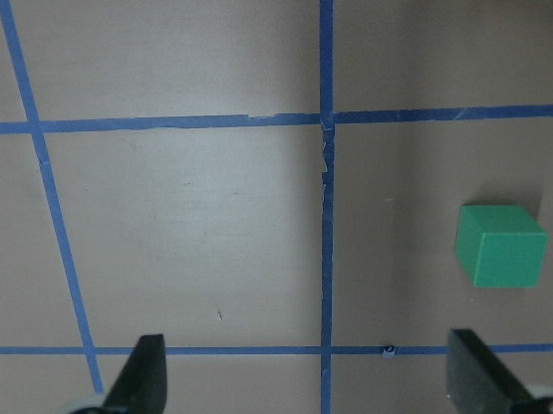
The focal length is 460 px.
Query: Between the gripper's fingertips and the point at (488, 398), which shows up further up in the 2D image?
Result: the gripper's fingertips
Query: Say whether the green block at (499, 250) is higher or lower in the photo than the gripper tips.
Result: higher
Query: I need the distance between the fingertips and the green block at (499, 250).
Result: roughly 253 mm
